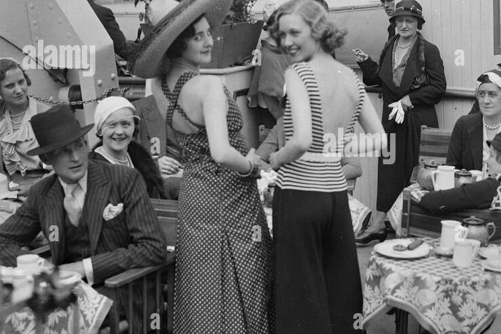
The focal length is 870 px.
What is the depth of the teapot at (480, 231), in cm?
470.3
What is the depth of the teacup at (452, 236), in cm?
457.4
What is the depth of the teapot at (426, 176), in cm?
535.5
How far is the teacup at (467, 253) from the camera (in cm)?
435.9
